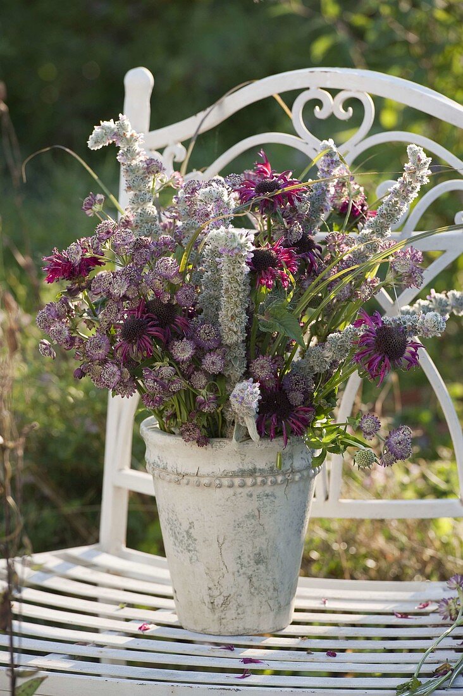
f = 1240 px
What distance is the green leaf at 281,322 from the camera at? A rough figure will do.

126 centimetres

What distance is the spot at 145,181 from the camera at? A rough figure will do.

138 centimetres

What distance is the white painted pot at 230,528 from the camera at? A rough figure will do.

138 centimetres

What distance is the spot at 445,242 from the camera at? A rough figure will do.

157 centimetres

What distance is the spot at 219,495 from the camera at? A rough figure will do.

138 centimetres

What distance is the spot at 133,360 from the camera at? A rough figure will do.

132 centimetres

